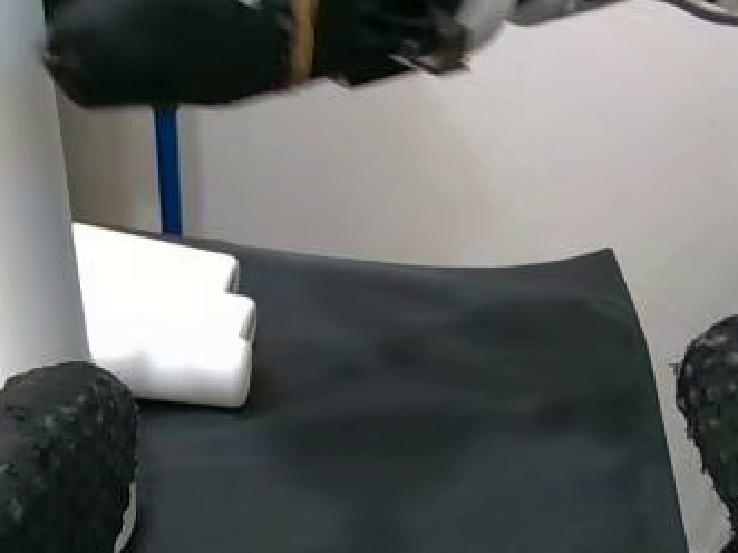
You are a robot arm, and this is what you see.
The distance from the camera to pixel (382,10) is 8.6in.
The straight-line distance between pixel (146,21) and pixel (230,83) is 0.9in.
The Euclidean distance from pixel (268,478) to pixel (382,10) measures 7.1in.
